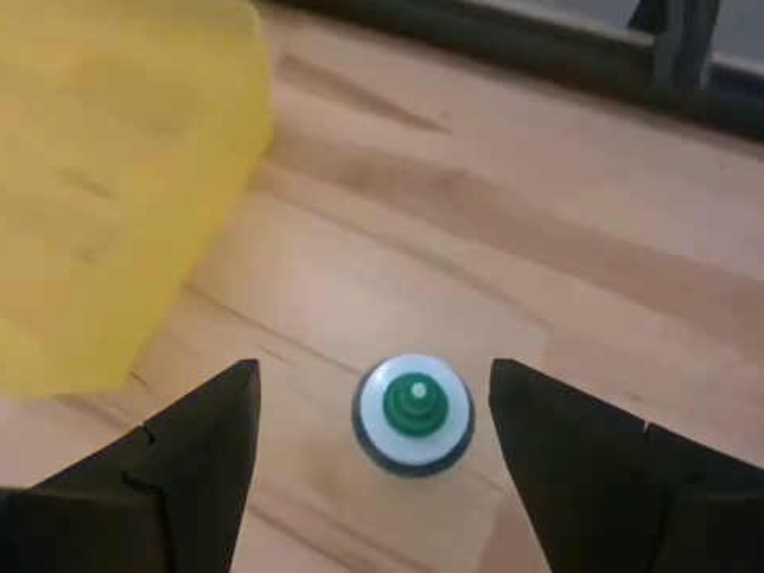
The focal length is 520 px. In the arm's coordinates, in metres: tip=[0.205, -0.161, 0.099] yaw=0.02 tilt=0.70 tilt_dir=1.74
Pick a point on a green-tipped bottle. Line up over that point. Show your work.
Green-tipped bottle: at (413, 416)
Where the gripper would land: (385, 418)
Offset right in the image ≈ 0.011 m
Offset up in the image ≈ 0.001 m
Image right, in the arm's axes = (cos(yaw), sin(yaw)) = (cos(0.02), sin(0.02)) = (1.000, 0.020)
Image up, in the arm's axes = (-sin(yaw), cos(yaw)) = (-0.020, 1.000)
Move = offset right × image right + offset up × image up = 0.011 × (1.000, 0.020) + 0.001 × (-0.020, 1.000) = (0.011, 0.001) m
Goal = tip + move = (0.205, -0.161) + (0.011, 0.001) = (0.216, -0.160) m
Length of the move = √(0.011² + 0.001²) = 0.011 m
Already lined up (within 0.02 m)? 0.011 < 0.02, so yes
